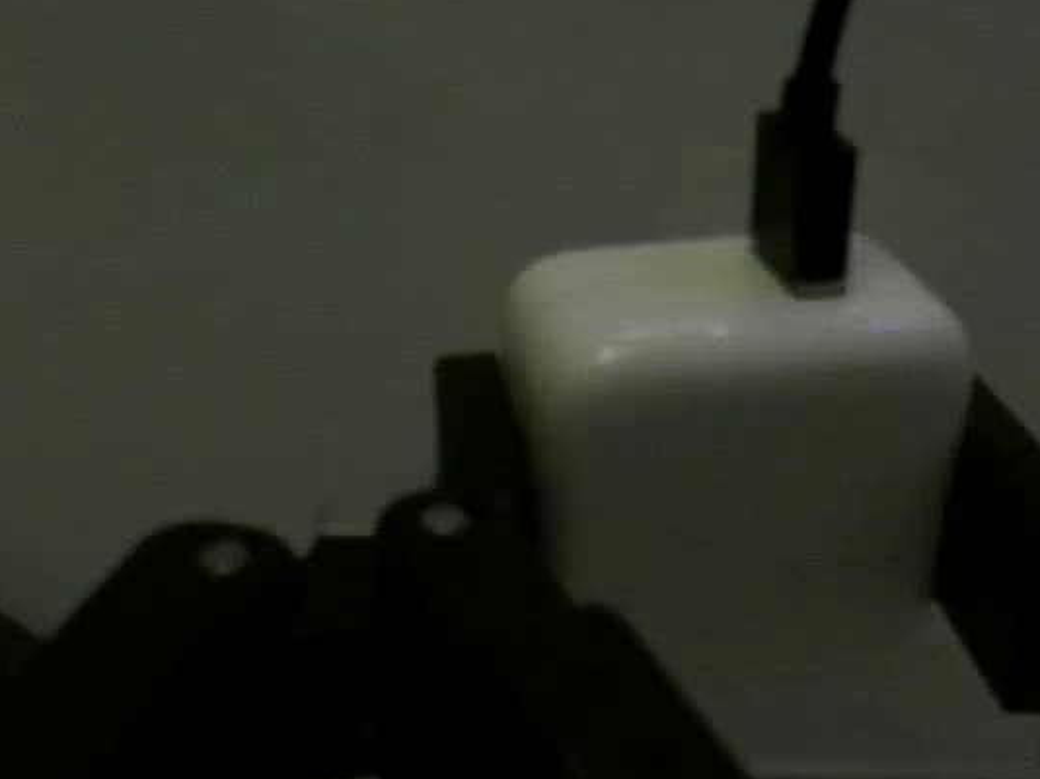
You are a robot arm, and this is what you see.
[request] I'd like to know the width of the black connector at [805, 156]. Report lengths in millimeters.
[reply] 10 mm
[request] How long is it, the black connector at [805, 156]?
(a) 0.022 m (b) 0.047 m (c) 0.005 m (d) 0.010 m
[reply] (a) 0.022 m
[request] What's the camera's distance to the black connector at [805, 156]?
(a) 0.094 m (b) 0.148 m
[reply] (b) 0.148 m
